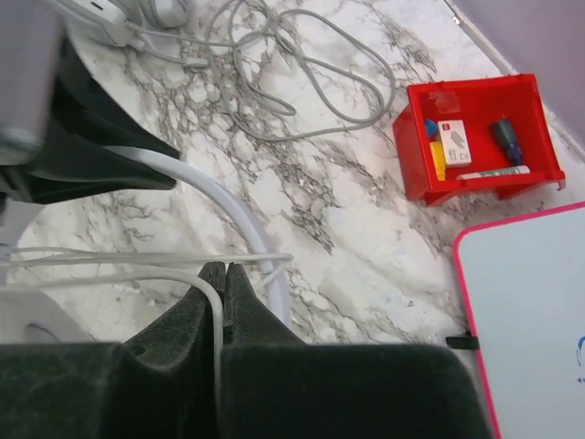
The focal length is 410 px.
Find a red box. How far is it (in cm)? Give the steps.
Location: (481, 101)
Endpoints: (397, 147), (548, 133)
Span in pixels = sqrt((548 - 397)^2 + (147 - 133)^2) = 152 px
True span: about 16.9 cm
Depth = focal length * true span / span in pixels = 410 * 16.9 / 152 = 45.6 cm
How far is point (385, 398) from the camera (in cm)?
3.1
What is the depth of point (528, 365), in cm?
38.9
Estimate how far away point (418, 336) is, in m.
0.45
